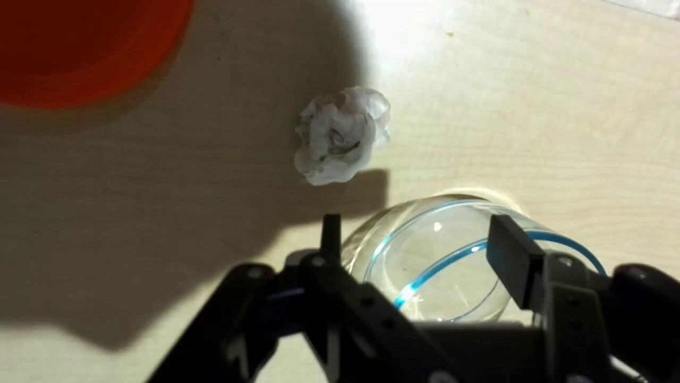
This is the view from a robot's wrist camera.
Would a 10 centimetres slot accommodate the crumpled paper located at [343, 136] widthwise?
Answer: yes
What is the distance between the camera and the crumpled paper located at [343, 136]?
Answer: That's 22.3 centimetres.
